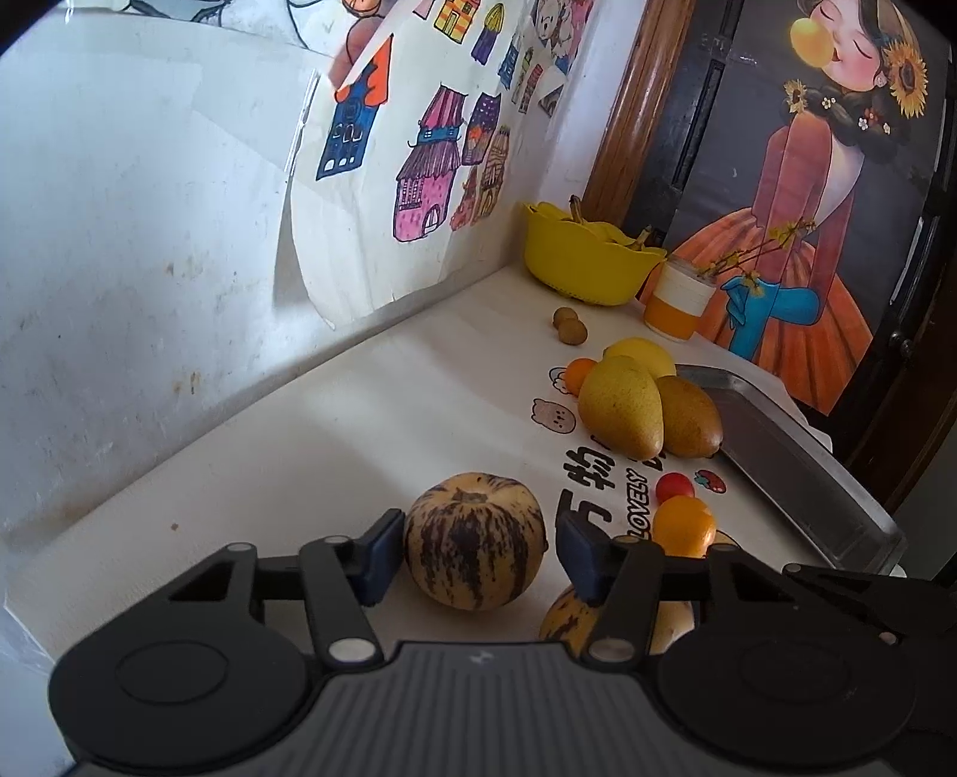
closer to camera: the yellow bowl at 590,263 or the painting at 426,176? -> painting
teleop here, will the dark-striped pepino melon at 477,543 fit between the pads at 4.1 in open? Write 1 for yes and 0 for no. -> 1
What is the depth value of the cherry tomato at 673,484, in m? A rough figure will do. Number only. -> 0.24
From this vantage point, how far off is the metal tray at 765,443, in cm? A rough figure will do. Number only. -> 37
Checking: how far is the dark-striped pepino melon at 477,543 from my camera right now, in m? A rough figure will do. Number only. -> 0.13
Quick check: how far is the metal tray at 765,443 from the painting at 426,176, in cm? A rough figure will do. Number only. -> 38
